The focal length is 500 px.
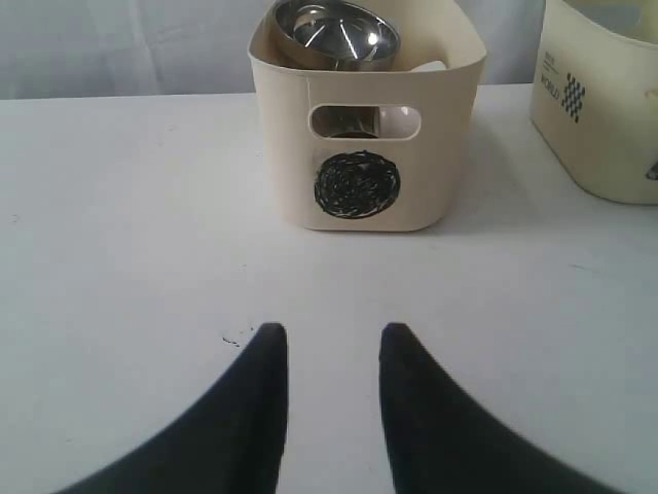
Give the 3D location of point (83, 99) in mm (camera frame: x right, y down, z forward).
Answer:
(-328, -167, 687)

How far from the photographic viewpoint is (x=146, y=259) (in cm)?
40.3

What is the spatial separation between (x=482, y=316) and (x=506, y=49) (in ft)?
1.685

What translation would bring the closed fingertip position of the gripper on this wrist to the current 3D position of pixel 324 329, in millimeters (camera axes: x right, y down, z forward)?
(-4, 39, 221)

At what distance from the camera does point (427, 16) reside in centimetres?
52.8

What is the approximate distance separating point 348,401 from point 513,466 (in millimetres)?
241

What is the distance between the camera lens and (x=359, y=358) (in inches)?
12.60

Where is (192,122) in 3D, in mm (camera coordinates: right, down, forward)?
(-166, -124, 625)

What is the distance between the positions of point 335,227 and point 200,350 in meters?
0.151

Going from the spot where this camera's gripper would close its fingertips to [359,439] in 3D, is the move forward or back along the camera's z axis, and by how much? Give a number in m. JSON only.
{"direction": "forward", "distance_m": 0.155}

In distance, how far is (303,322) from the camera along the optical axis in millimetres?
346

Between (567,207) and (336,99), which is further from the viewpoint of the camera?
(567,207)

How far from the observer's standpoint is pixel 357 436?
27.6cm

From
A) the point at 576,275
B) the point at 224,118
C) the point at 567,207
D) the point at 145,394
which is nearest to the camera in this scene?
the point at 145,394

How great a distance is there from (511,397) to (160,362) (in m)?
0.213

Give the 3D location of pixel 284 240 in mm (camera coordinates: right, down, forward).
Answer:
(-36, 14, 423)

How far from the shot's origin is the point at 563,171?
1.701 feet

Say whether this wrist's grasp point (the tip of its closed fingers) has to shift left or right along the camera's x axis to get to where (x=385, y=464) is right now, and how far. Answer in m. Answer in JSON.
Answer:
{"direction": "right", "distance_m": 0.028}

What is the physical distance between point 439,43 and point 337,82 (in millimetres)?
231

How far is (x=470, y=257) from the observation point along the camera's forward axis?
0.405 m

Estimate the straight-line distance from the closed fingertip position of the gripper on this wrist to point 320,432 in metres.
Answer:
0.179

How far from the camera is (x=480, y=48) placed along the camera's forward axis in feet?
1.238

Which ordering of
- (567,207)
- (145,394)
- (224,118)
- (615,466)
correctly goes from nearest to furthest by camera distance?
(615,466) < (145,394) < (567,207) < (224,118)

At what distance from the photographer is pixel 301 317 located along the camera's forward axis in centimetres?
34.9

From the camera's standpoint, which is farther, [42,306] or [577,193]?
[577,193]

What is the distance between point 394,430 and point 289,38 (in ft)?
1.275

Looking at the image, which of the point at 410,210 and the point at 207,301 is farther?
the point at 410,210
